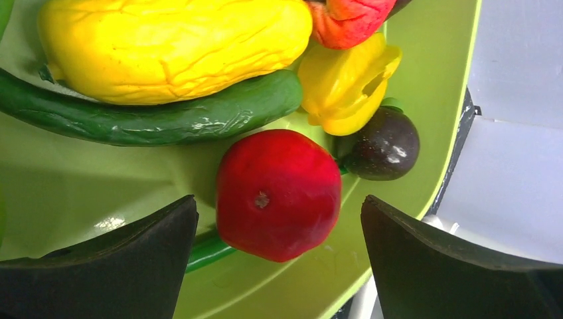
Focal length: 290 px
(1) I need to know: is point (519, 146) over 850 millimetres from the camera? Answer in JSON.
Solution: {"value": false}
(2) Which is closer to where the photo was taken from, point (400, 88) or point (190, 232)? Answer in JSON.
Solution: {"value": "point (190, 232)"}
(3) How far back from the lens is point (133, 145) (mm)? No need to be exact. Answer in JSON.
Solution: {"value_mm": 125}
(4) depth from camera for point (169, 94)
Measure in mm. No need to be exact. Answer in JSON.
Solution: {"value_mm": 117}
(5) At what distance from the camera does point (259, 250) appear (mm)? No need to be exact. Answer in JSON.
Solution: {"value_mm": 144}
(6) what is distance of point (223, 264) to the camera
Measure in mm. No need to be exact. Answer in JSON.
Solution: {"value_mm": 183}
(7) how far between point (190, 232) and point (223, 264)
Measure in mm. No need to be exact. Answer in JSON.
Solution: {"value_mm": 56}
